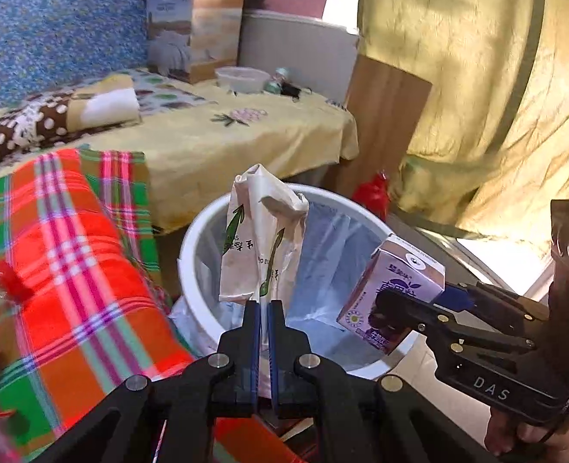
- nearer of the surface at 96,187 and the plaid-covered table @ 65,282: the plaid-covered table @ 65,282
- the crumpled paper bag @ 264,238 distance from lens: 12.2 centimetres
- the surface at 172,118 range from camera: 63.7 centimetres
